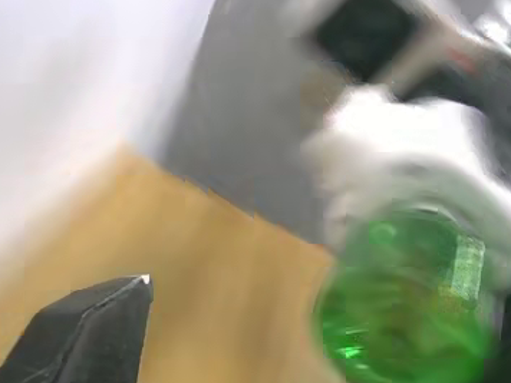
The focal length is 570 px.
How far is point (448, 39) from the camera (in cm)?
21.9
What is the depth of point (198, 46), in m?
0.746
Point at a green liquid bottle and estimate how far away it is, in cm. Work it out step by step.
Position in the image: (406, 304)
Edge pixels: (330, 277), (496, 332)
Apparent size = sqrt((496 - 330)^2 + (332 - 277)^2) = 175 px
True size ≈ 4.3 cm
Depth = focal length * true size / apparent size = 570 * 4.3 / 175 = 14.0 cm
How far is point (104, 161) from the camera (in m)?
0.550
